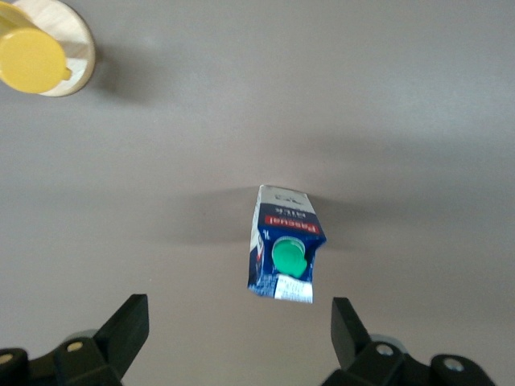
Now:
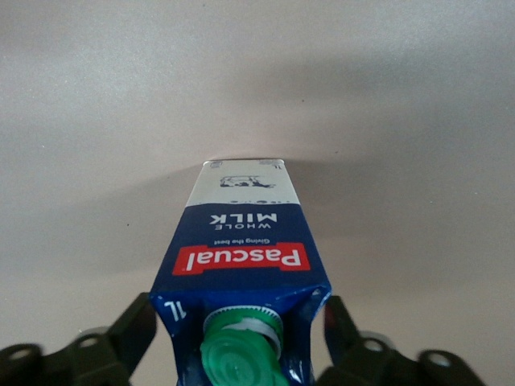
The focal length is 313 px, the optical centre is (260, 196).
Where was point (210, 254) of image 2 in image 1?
[278, 220]
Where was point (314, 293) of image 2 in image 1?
[319, 239]
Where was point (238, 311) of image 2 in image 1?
[289, 240]
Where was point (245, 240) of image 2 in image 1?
[292, 219]
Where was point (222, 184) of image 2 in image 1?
[276, 197]
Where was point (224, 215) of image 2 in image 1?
[281, 209]
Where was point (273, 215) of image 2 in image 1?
[304, 214]
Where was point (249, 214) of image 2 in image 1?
[293, 211]
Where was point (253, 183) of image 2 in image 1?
[292, 200]
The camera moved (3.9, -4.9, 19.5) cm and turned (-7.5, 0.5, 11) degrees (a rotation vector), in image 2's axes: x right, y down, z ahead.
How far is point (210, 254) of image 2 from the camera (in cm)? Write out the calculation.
In image 1: (278, 220)
Lens distortion: small
With the camera's turn undone = (278, 220) rotated by (7.5, -0.5, -11) degrees = (276, 176)
Parallax in y = 176 − 254 = -78 px
Pixels from centre = 176 − 196 = -20 px
Depth = (focal length × move down − pixels from centre × move ahead) / parallax = (313 × (-4.9) − (-20) × 19.5) / (-78) = (-1533.7 − (-390)) / (-78) = -1143.7 / (-78) = 14.7 cm
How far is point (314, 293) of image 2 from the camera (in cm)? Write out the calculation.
In image 1: (319, 239)
Lens distortion: small
With the camera's turn undone = (319, 239) rotated by (7.5, -0.5, -11) degrees = (319, 186)
Parallax in y = 186 − 293 = -107 px
Pixels from centre = 186 − 196 = -10 px
Depth = (focal length × move down − pixels from centre × move ahead) / parallax = (313 × (-4.9) − (-10) × 19.5) / (-107) = (-1533.7 − (-195)) / (-107) = -1338.7 / (-107) = 12.5 cm
